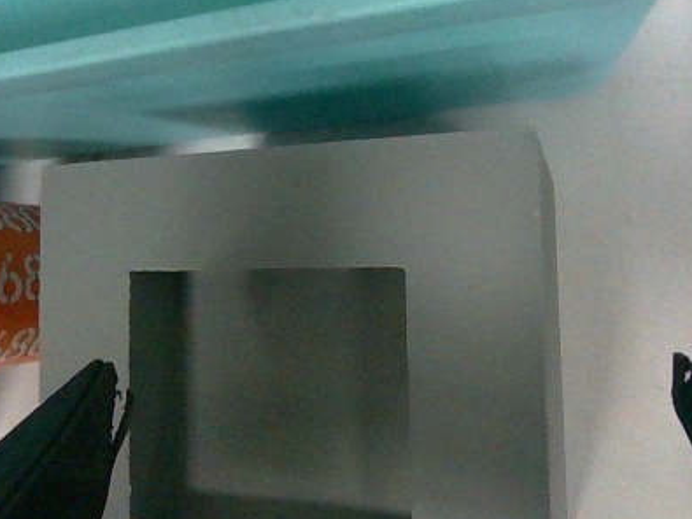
> At what distance from the camera does the square-recess cube at 489,305 appear in centimeters? Roughly is fine.
11 cm
> What depth does the camera see the spot at 18,386 at in centimeters? Roughly is fine.
23 cm
> Find the distance between the box at 281,28 and the spot at 540,323. Give it in centimeters. Roughly is fine.
6 cm
